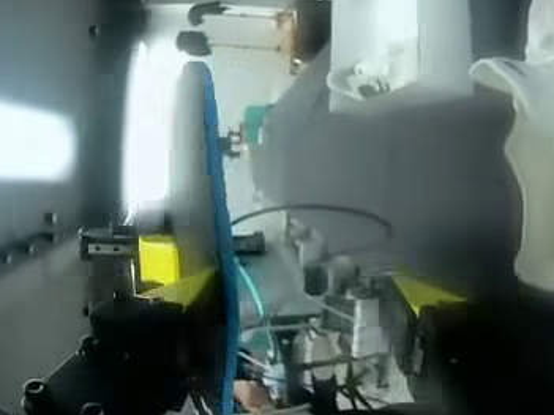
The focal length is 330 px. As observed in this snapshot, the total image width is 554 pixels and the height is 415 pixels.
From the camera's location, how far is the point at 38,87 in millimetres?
2725

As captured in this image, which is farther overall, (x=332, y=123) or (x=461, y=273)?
(x=332, y=123)

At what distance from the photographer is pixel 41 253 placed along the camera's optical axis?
307.5 cm

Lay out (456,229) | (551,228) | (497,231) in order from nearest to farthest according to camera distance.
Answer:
1. (551,228)
2. (497,231)
3. (456,229)

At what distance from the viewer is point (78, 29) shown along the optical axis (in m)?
3.155

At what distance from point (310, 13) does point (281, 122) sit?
0.747 metres

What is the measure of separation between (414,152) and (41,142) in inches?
151.10

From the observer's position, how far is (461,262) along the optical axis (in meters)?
0.435

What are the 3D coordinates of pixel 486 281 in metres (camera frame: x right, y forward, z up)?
(0.276, 0.378, -0.112)

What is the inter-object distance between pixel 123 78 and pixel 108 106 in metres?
0.473

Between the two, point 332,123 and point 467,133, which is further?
point 332,123

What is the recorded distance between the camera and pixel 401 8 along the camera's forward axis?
1.773 feet

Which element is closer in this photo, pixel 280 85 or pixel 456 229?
pixel 456 229

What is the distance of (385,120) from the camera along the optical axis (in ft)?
2.170

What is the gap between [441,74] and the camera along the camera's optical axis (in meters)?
0.370

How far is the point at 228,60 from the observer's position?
14.230 feet

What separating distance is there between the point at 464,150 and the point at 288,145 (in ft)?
4.648

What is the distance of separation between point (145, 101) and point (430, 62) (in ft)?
15.258

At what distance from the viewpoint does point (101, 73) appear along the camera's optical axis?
4144 mm

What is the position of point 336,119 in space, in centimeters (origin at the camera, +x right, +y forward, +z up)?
(18.2, 98.0, 26.8)

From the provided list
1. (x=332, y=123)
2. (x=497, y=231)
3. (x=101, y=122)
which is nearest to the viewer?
(x=497, y=231)

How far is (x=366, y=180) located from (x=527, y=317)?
53.0cm

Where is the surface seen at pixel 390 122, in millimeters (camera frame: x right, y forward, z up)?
(235, 644, 172)
